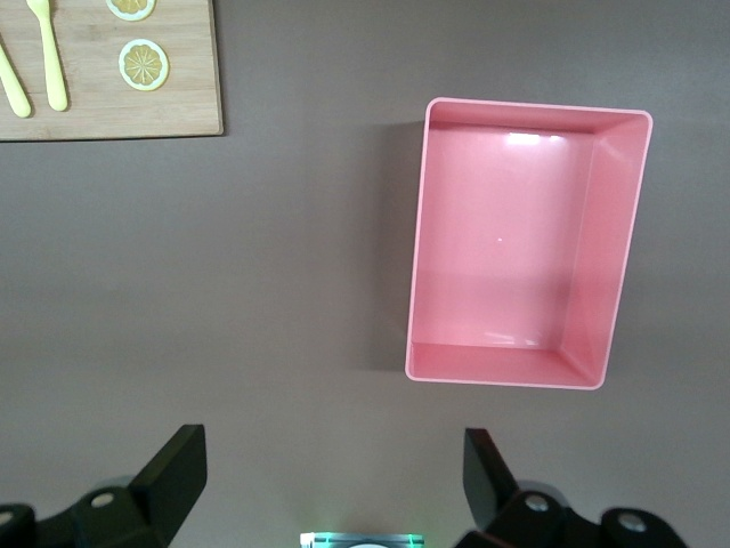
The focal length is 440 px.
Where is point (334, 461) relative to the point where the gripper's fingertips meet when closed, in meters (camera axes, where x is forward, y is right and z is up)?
(0.503, -0.039, -0.222)

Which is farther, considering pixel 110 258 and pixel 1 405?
pixel 1 405

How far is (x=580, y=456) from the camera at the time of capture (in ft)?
2.168

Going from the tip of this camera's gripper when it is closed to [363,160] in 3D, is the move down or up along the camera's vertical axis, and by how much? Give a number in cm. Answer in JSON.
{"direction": "up", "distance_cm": 20.9}

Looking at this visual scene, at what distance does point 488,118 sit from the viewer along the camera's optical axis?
0.523 m

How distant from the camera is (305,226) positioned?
1.937 feet

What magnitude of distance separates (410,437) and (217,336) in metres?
0.319

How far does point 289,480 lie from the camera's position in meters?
0.674

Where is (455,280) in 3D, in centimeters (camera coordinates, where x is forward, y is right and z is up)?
(60.5, 12.0, -0.6)

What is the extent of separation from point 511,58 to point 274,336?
0.478 metres

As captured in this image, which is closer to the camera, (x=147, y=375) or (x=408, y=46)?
(x=408, y=46)

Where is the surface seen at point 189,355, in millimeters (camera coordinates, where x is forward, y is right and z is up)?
(631, -255, -114)

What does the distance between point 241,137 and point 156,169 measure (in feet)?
0.395

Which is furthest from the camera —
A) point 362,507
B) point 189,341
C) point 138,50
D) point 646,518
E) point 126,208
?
point 362,507

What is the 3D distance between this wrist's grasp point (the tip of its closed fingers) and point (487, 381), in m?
0.401

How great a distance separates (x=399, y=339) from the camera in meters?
0.624

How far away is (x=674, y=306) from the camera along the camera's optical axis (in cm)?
60.9

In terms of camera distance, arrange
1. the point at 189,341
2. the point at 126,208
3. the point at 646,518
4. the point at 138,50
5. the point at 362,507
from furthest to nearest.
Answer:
the point at 362,507 → the point at 189,341 → the point at 126,208 → the point at 138,50 → the point at 646,518

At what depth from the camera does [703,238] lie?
588 millimetres

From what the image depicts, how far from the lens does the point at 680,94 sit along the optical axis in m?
0.550

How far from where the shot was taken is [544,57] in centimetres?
54.2

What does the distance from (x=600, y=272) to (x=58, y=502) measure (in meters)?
0.864

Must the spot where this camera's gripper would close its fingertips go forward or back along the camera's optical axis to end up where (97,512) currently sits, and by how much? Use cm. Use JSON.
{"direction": "back", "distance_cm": 6.3}

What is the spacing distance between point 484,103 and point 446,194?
0.140 meters

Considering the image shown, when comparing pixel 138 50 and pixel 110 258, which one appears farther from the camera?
pixel 110 258

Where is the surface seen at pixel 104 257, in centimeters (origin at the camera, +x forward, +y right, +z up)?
(60.1, -36.2, 2.5)

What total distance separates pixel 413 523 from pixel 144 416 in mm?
445
